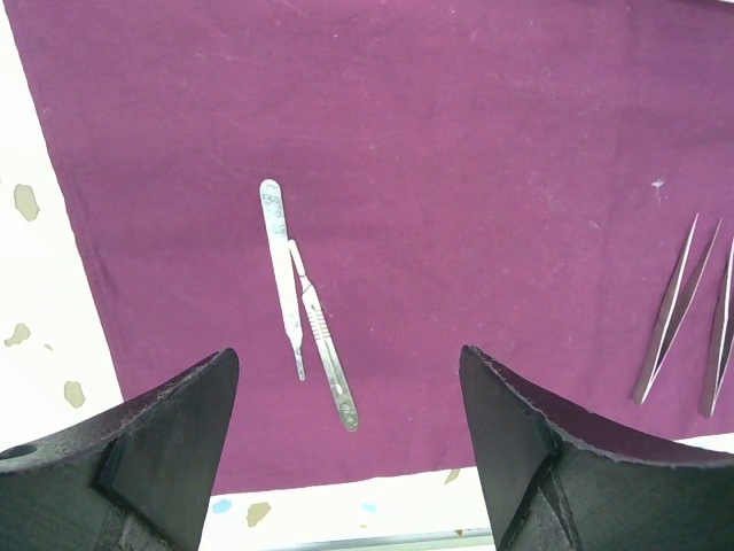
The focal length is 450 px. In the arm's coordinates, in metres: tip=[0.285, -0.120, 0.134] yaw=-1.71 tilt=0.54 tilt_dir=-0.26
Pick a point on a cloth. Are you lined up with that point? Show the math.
Cloth: at (496, 169)
Where the gripper would land: (342, 260)
Error right in the image ~ 0.087 m
Error up in the image ~ 0.052 m
Image right, in the arm's axes = (cos(yaw), sin(yaw)) = (cos(-1.71), sin(-1.71)) = (-0.139, -0.990)
Image up, in the arm's axes = (-sin(yaw), cos(yaw)) = (0.990, -0.139)
Move = error right * image right + error up * image up = 0.087 * (-0.139, -0.990) + 0.052 * (0.990, -0.139) = (0.039, -0.093) m
Goal = tip + move = (0.285, -0.120) + (0.039, -0.093) = (0.324, -0.213) m
Distance to move = sqrt(0.039**2 + (-0.093)**2) = 0.101 m
Lined up (within 0.02 m)? 0.101 >= 0.02, so no
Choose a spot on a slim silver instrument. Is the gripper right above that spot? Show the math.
Slim silver instrument: at (333, 366)
Where the gripper would land: (342, 260)
Error right in the image ~ -0.006 m
Error up in the image ~ -0.070 m
Image right, in the arm's axes = (cos(yaw), sin(yaw)) = (cos(-1.71), sin(-1.71)) = (-0.139, -0.990)
Image up, in the arm's axes = (-sin(yaw), cos(yaw)) = (0.990, -0.139)
Move = error right * image right + error up * image up = -0.006 * (-0.139, -0.990) + (-0.070) * (0.990, -0.139) = (-0.068, 0.016) m
Goal = tip + move = (0.285, -0.120) + (-0.068, 0.016) = (0.217, -0.104) m
Distance to move = sqrt((-0.068)**2 + 0.016**2) = 0.070 m
Lined up (within 0.02 m)? 0.070 >= 0.02, so no
